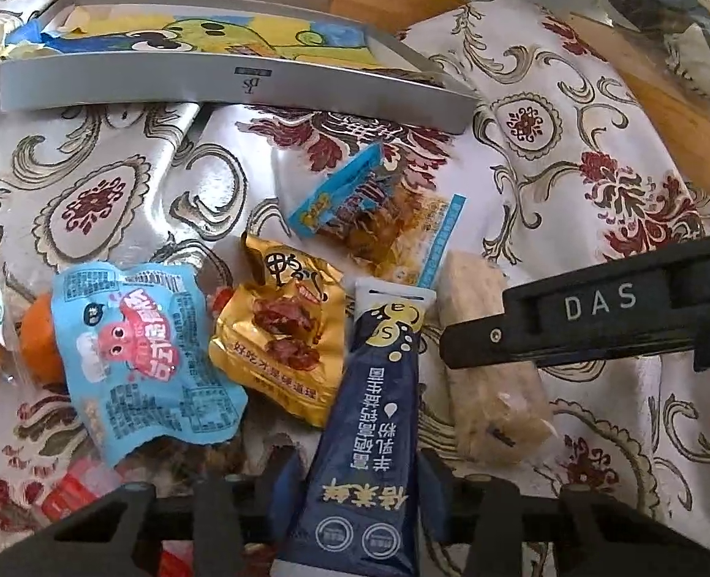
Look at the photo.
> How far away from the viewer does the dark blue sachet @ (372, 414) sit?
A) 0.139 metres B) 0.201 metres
A
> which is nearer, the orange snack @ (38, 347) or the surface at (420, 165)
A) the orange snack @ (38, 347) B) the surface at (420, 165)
A
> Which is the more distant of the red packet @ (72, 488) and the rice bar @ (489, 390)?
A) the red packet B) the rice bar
B
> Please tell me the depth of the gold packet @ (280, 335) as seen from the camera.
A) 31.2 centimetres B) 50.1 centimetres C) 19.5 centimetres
C
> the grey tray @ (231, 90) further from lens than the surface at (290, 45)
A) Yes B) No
B
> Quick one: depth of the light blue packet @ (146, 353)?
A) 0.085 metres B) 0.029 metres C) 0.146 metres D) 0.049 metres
C
